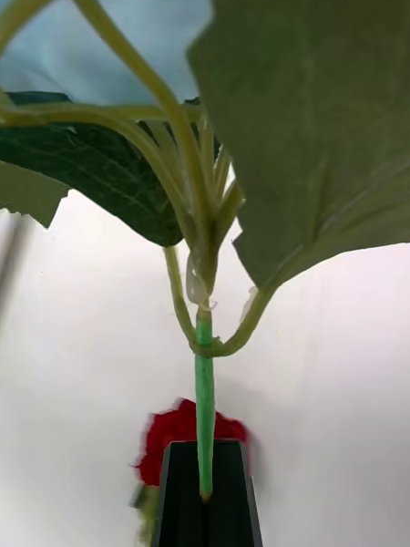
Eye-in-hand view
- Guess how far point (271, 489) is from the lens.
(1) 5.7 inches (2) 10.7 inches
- (2)
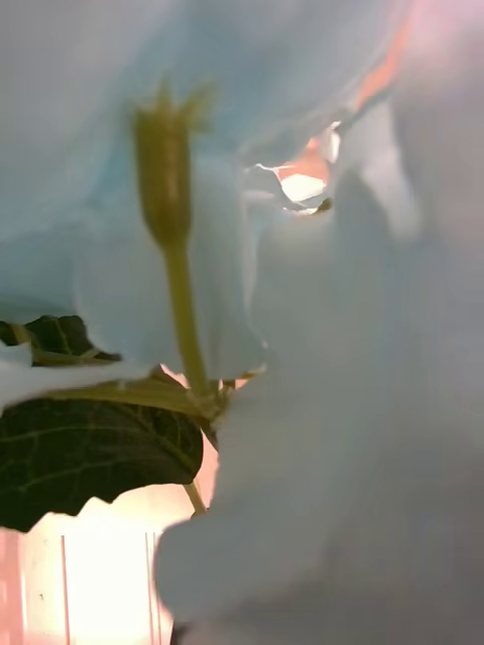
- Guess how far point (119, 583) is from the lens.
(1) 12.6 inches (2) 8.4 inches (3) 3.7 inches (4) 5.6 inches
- (2)
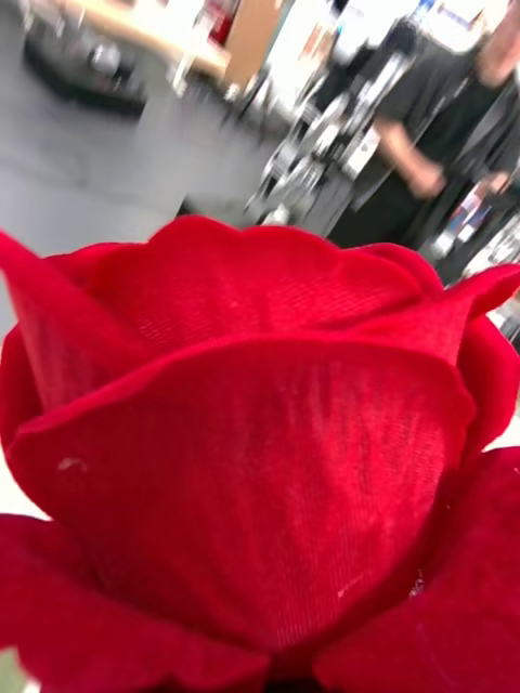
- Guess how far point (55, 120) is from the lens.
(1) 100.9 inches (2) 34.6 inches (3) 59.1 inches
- (1)
